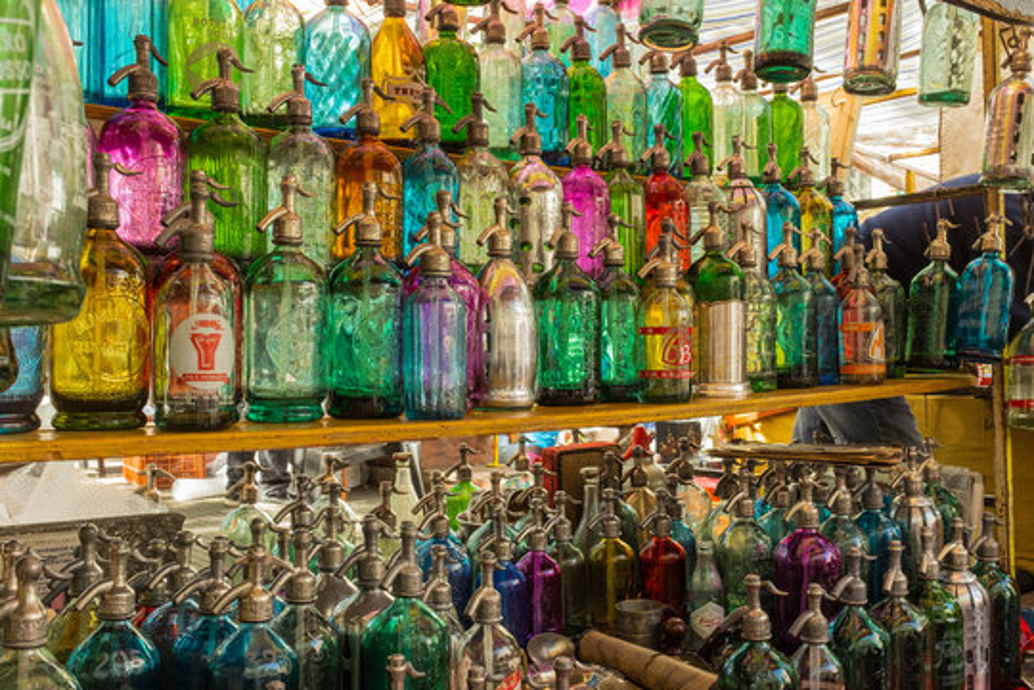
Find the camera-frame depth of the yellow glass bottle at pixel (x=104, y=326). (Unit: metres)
1.51 m
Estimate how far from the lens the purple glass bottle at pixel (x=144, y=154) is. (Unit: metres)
1.63 m
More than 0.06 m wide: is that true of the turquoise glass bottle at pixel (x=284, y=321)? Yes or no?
Yes
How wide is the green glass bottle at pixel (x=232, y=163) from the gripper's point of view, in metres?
0.10 m
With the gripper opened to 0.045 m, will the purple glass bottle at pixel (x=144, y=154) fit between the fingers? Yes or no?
No
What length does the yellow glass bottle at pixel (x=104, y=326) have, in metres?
0.31 m
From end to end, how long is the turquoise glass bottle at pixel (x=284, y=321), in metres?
0.30 m
